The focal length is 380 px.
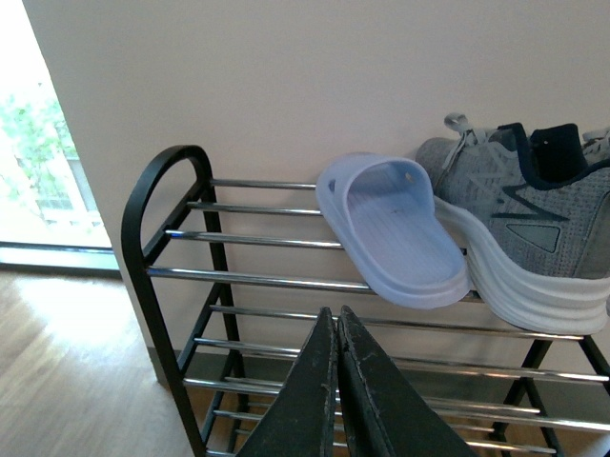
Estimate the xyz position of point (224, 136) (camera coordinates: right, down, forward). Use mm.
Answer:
(-103, -124, 485)

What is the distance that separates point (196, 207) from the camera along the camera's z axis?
42.6 cm

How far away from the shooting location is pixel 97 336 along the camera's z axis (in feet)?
3.205

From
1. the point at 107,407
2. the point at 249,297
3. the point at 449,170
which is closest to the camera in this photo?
the point at 449,170

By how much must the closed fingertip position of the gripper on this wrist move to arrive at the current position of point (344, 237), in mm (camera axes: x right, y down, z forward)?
(27, -18, 240)

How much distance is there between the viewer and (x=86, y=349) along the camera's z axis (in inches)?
36.95

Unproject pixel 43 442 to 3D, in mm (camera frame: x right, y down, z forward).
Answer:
(-511, 409, 734)

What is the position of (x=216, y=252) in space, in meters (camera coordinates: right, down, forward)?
(-0.124, 0.028, 0.535)

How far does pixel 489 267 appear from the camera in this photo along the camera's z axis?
278 mm

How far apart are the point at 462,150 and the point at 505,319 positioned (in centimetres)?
15.9

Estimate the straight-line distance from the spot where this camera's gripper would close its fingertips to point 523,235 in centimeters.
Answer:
20.1

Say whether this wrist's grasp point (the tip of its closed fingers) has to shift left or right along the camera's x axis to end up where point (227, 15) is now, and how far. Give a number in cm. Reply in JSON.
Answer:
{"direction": "left", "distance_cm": 9.2}

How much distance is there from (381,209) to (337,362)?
0.308 meters

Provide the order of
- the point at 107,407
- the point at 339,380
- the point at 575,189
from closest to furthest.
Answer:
the point at 339,380
the point at 575,189
the point at 107,407

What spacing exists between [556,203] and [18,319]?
1.270 meters

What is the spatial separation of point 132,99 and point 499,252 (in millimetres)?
448

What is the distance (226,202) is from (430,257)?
32.2 centimetres

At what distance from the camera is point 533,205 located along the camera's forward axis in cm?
24.4

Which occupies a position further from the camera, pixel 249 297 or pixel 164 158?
pixel 249 297

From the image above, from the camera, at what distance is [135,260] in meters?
0.330

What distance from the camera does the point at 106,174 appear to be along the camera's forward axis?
53.9cm

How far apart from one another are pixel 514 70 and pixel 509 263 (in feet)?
0.863

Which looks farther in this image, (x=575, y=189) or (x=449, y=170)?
(x=449, y=170)

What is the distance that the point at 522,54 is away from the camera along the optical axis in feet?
1.312

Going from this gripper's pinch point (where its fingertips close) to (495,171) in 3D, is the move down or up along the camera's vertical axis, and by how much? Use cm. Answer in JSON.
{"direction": "up", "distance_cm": 6.9}

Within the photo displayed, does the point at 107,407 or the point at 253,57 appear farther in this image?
the point at 107,407

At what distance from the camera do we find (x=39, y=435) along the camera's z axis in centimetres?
74.6
